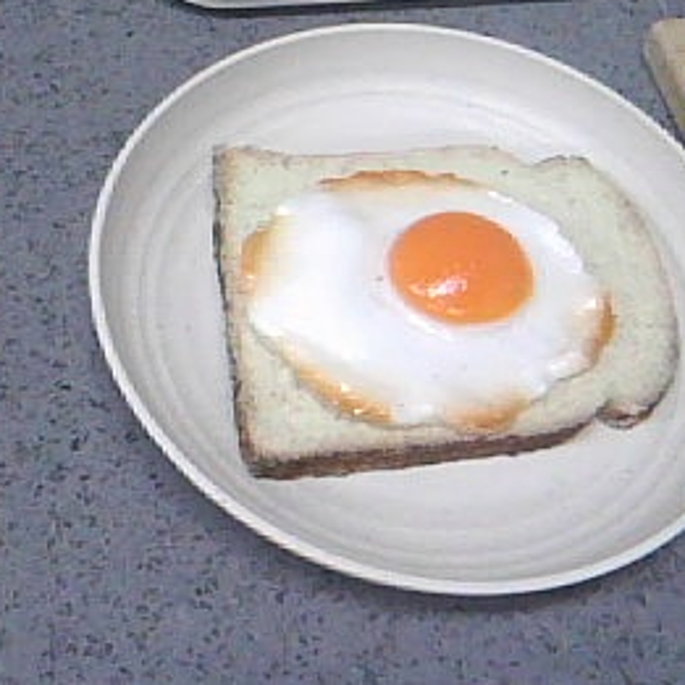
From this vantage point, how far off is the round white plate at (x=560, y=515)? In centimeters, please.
35.1 cm
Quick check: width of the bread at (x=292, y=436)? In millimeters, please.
134 mm
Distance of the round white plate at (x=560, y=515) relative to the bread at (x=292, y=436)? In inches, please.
3.0 in
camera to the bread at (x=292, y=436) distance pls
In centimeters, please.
34.1 cm
